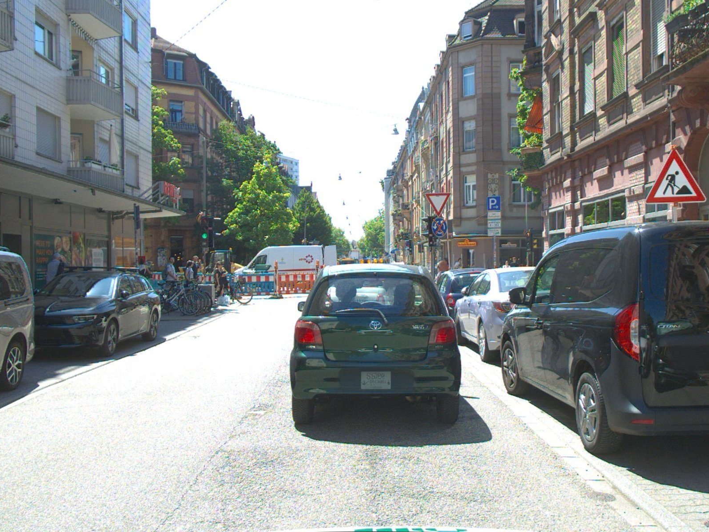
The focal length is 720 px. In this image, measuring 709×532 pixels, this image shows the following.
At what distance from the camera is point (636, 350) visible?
18.2 feet

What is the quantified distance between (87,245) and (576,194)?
16.9m

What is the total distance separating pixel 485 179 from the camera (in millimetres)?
47472

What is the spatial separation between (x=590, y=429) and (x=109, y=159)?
2458 centimetres

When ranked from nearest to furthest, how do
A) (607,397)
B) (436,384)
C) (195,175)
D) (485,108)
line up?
(607,397) → (436,384) → (485,108) → (195,175)

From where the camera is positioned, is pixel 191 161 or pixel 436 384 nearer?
pixel 436 384

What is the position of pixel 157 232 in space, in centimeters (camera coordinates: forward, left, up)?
(5926, 1618, 264)

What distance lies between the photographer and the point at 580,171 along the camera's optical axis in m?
21.4

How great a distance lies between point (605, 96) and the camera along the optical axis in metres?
19.3

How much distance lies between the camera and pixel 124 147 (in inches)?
1128

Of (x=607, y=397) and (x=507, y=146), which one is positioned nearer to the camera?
(x=607, y=397)

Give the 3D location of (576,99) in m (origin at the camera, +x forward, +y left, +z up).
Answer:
(21.67, -6.78, 4.84)

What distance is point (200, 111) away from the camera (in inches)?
2420

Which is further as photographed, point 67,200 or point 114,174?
point 114,174

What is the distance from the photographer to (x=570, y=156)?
2166 cm

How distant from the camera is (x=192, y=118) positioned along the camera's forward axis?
2397 inches

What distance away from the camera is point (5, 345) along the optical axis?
9.14 metres

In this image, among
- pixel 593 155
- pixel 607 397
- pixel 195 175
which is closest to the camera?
pixel 607 397

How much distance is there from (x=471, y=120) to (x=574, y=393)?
43596 millimetres

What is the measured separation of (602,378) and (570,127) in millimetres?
17539

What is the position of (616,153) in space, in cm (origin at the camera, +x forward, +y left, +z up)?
(1840, -680, 278)

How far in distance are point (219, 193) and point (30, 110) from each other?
125 ft

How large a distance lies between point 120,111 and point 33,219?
17.9 ft
